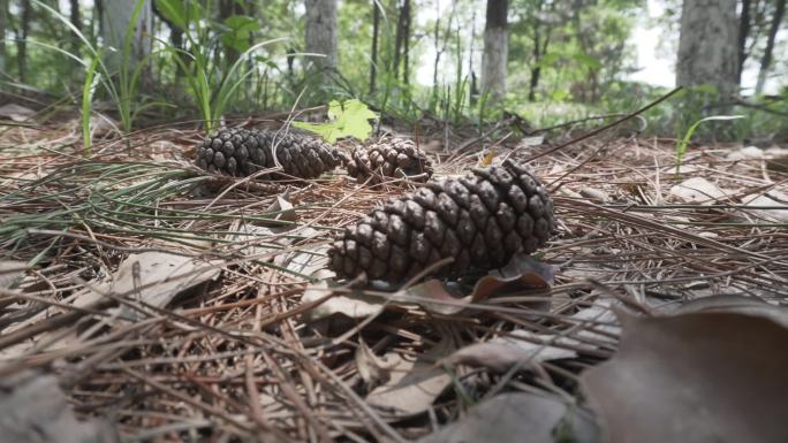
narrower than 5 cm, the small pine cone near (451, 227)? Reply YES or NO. YES
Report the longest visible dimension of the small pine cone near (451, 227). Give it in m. about 0.079 m
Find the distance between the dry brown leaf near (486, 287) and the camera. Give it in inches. about 6.7 in
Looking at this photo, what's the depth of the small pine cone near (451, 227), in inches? about 7.3 in
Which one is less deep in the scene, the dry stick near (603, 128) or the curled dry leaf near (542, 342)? the curled dry leaf
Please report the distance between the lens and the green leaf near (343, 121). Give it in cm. about 33.5 cm
